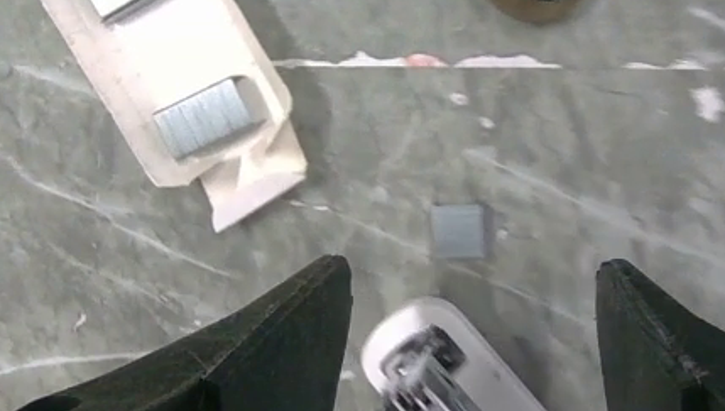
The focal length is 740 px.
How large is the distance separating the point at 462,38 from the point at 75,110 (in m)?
0.10

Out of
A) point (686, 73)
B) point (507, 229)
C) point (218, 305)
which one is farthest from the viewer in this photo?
point (218, 305)

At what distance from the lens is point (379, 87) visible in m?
0.18

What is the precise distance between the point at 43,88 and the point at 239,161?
0.06 metres

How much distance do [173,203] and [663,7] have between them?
13.4cm

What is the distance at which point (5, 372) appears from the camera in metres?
0.23

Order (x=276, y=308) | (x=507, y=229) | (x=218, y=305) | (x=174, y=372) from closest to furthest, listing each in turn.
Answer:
(x=174, y=372), (x=276, y=308), (x=507, y=229), (x=218, y=305)

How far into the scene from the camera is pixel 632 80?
0.17 metres

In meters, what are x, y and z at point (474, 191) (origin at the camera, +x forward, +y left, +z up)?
(0.184, -0.029, 0.003)

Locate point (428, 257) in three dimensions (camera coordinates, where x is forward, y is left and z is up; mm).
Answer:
(191, -18, -14)

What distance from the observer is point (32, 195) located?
8.34 inches

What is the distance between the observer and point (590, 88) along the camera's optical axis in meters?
0.17

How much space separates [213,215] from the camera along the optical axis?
20.2 centimetres

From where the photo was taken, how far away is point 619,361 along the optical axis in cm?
11.4

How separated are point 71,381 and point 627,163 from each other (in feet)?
0.54

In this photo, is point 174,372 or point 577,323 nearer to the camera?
point 174,372

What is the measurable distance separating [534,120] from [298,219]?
66 mm

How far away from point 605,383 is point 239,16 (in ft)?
0.38

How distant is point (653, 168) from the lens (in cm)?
17.2

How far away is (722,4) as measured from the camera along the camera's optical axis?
0.16m

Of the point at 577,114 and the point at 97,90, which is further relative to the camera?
the point at 97,90

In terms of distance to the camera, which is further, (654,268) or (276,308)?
(654,268)

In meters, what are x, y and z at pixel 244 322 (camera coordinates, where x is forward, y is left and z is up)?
(0.113, 0.017, -0.017)
